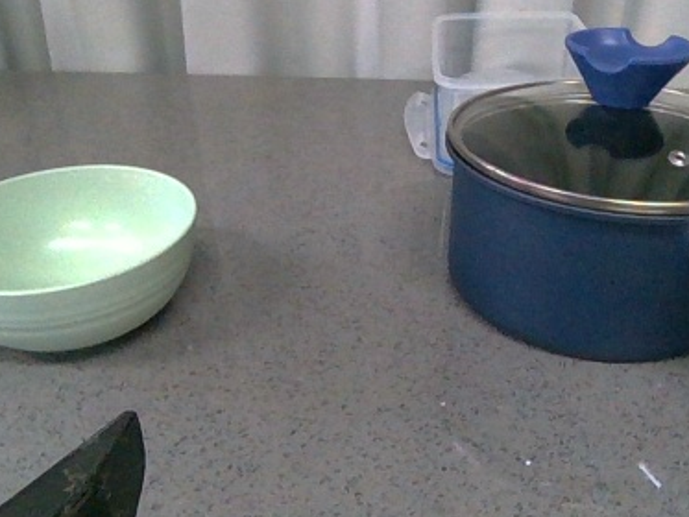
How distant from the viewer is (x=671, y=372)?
34.9 centimetres

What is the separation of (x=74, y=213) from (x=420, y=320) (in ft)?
0.69

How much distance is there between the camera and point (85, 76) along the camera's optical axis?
0.79 metres

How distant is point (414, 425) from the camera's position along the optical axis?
32.2 centimetres

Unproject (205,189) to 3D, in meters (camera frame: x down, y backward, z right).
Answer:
(-0.050, -0.542, -0.101)

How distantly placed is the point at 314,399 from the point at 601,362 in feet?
0.47

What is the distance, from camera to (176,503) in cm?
28.9

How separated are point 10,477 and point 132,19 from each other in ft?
1.96

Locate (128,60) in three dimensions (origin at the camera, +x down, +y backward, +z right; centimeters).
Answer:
(-21.5, -80.5, -23.3)

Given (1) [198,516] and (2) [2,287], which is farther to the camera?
(2) [2,287]

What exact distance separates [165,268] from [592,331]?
8.13 inches

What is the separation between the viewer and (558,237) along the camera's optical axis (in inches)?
12.78

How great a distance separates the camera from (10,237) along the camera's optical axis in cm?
41.9

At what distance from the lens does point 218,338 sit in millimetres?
382

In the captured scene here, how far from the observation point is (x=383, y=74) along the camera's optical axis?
2.529 ft

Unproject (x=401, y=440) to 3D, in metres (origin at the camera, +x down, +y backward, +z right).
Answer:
(0.078, -0.314, 0.025)

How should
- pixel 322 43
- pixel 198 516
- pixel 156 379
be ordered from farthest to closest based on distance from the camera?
pixel 322 43 > pixel 156 379 > pixel 198 516

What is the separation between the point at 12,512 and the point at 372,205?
44.2cm

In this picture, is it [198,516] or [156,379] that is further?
[156,379]

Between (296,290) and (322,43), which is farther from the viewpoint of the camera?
(322,43)

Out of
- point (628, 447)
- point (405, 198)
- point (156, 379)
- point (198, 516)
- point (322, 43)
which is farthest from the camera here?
point (322, 43)

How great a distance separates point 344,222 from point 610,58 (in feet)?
0.68

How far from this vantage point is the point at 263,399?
13.37 inches
